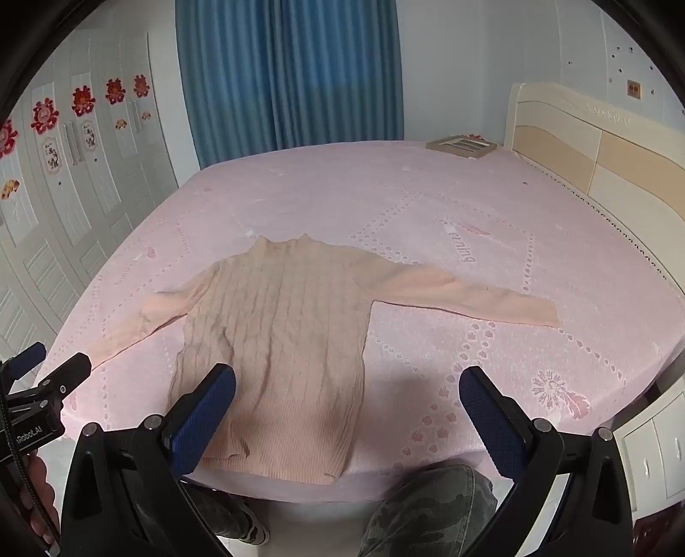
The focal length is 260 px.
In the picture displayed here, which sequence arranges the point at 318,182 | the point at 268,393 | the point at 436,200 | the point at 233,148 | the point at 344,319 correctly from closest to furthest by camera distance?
1. the point at 268,393
2. the point at 344,319
3. the point at 436,200
4. the point at 318,182
5. the point at 233,148

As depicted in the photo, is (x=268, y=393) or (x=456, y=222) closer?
(x=268, y=393)

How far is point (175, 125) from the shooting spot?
5.685 feet

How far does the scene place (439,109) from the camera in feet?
5.775

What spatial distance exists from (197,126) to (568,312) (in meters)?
2.704

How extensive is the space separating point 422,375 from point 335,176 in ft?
2.874

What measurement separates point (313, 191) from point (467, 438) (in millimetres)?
866

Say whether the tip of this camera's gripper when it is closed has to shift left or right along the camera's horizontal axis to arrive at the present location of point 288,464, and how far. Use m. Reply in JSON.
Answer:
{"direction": "left", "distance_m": 0.073}

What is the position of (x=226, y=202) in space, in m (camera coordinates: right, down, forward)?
(-0.473, -0.351, 0.913)

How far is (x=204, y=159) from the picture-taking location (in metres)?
1.962

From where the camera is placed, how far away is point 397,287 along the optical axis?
0.488 m

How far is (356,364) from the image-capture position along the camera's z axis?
0.371 meters

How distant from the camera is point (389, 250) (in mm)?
586

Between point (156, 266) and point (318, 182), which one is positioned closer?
point (156, 266)

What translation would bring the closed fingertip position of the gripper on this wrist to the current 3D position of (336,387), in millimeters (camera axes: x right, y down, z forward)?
(-16, 92, 216)

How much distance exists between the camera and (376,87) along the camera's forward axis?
1.645m

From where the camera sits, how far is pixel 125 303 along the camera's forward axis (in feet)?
1.717

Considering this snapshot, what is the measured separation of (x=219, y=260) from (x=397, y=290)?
0.445 meters

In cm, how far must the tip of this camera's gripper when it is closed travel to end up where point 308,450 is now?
22.6

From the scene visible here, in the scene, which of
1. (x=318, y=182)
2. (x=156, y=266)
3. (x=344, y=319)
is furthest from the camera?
(x=318, y=182)

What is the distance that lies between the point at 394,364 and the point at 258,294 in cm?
28.9

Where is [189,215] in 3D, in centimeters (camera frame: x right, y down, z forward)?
(-62.2, -30.5, 88.0)

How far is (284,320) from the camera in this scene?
441 mm

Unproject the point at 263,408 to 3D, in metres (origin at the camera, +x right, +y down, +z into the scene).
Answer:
(-0.115, 0.159, 0.324)

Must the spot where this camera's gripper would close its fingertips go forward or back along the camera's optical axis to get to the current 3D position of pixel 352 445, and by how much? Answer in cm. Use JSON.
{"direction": "forward", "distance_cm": 15.9}

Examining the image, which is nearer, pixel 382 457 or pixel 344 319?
pixel 382 457

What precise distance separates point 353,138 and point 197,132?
142.0 centimetres
